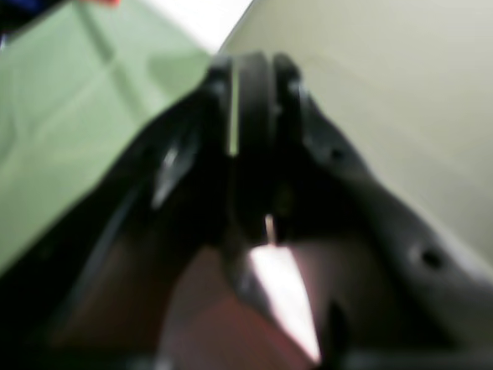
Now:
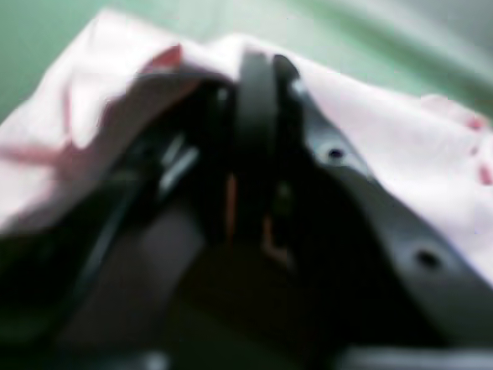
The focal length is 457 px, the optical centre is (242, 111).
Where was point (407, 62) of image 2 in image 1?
hidden
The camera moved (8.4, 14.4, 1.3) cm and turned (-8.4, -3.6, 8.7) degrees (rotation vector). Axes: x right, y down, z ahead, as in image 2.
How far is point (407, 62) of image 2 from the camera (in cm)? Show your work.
Same point in image 1: hidden, so can't triangulate
Estimated depth ≈ 61.0 cm
